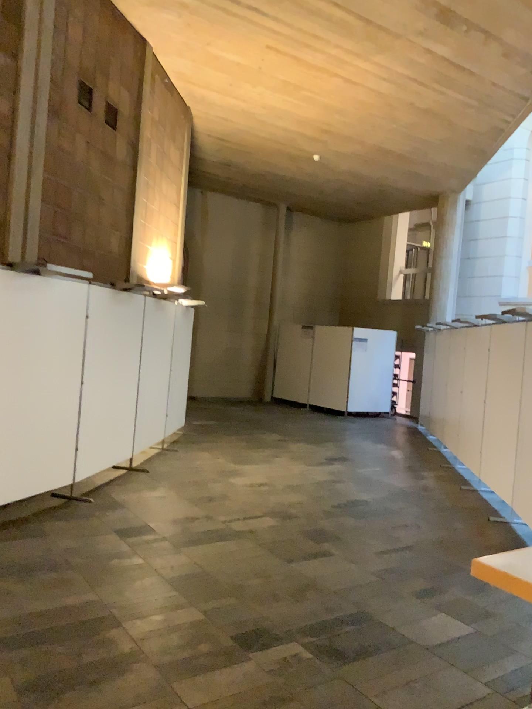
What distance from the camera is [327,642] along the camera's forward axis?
308 cm

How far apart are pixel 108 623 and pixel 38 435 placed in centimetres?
213

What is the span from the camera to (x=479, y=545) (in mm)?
4656

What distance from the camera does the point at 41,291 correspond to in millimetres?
4797

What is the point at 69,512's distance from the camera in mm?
4664

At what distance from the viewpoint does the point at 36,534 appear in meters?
4.17

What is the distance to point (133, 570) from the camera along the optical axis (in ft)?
12.2

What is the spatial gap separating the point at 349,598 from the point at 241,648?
90 centimetres

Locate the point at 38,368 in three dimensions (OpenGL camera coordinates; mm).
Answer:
(-1833, -175, -4773)

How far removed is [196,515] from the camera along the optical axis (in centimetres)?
485

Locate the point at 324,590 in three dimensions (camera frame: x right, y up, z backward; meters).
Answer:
(0.37, -1.52, -3.68)

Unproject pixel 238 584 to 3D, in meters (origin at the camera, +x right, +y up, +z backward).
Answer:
(-0.17, -1.47, -3.65)

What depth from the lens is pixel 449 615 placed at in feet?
11.4

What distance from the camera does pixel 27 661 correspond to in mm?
2688

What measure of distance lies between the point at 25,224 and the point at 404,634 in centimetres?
411
